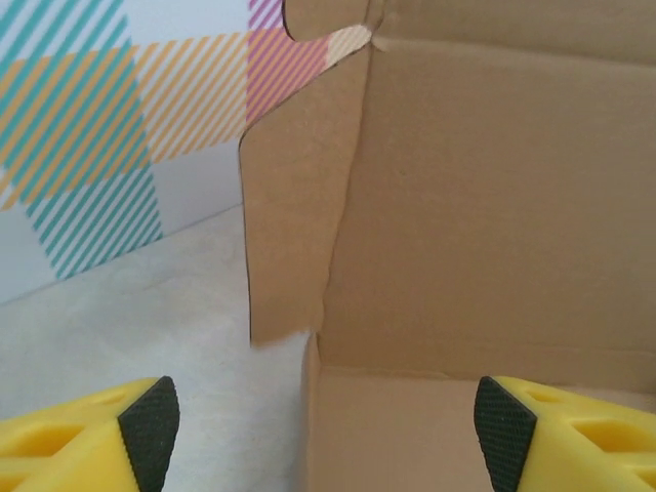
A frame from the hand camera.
**Looking at this photo, what's the depth of the spot at pixel [634, 78]?**
0.133 meters

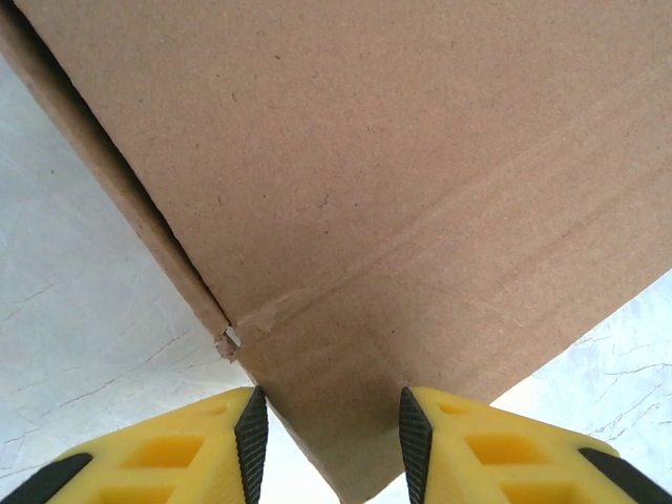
**Looking at this photo, what's the depth of the spot at pixel [287, 35]?**
0.086 meters

